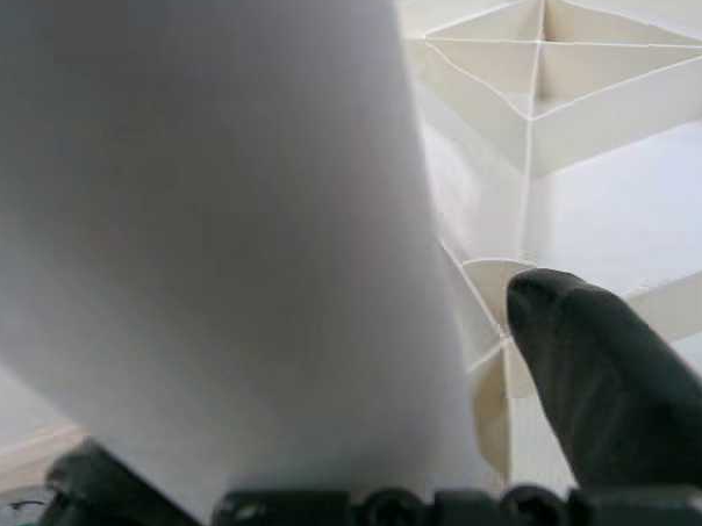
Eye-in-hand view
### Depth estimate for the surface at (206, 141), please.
74 mm

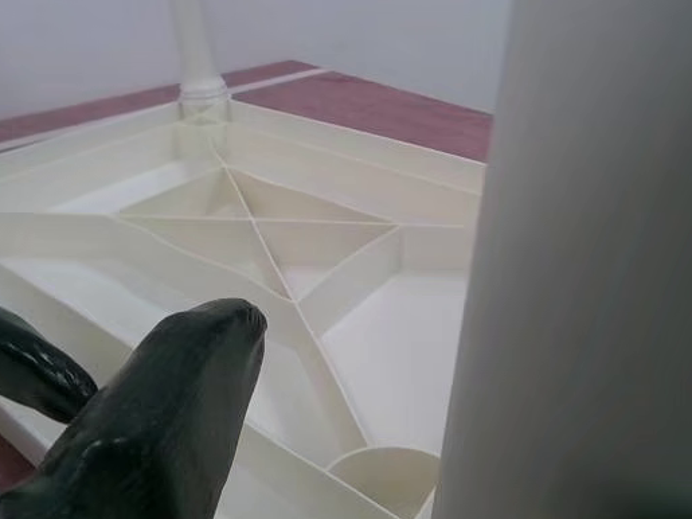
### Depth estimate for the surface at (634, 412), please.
61 mm

